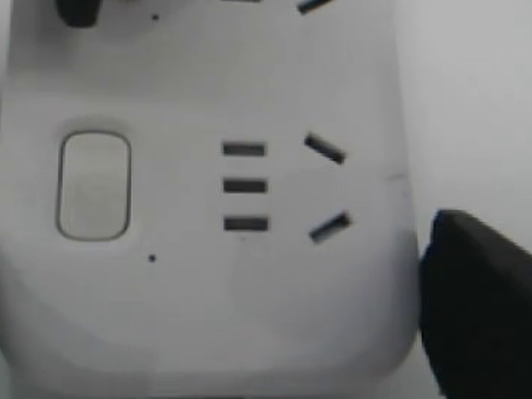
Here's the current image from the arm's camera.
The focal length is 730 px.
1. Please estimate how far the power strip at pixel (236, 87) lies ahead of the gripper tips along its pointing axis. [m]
0.019 m
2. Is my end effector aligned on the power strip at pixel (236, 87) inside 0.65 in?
no
